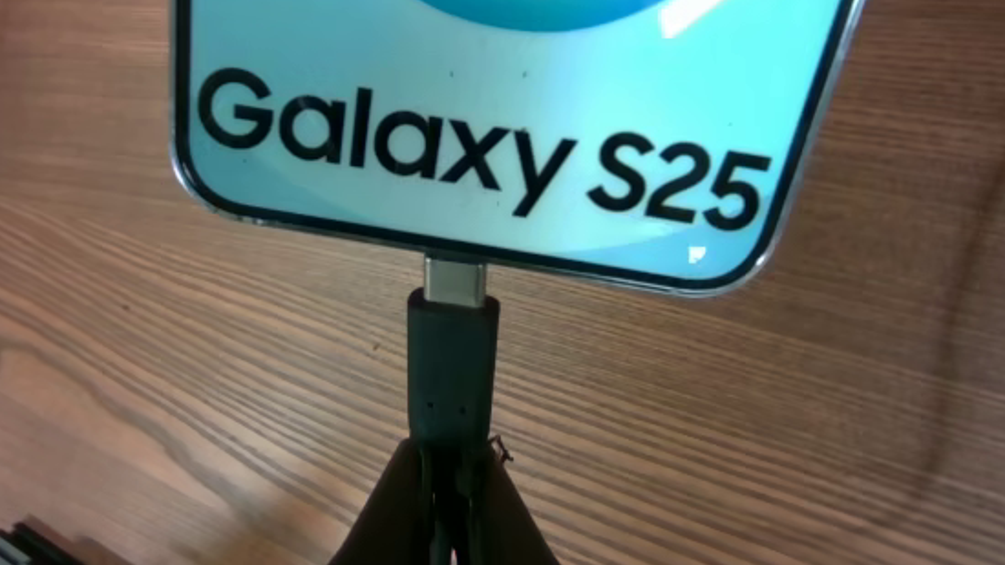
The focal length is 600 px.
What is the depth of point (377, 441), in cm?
32.0
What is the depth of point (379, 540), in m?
0.062
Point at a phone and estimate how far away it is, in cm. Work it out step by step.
Location: (519, 94)
Endpoints: (174, 107), (823, 107)
Apparent span = 823 − 174 = 649 px
Real span ≈ 6.9 cm
Depth = focal length × real span / apparent span = 600 × 6.9 / 649 = 6.4 cm
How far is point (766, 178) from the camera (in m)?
0.062
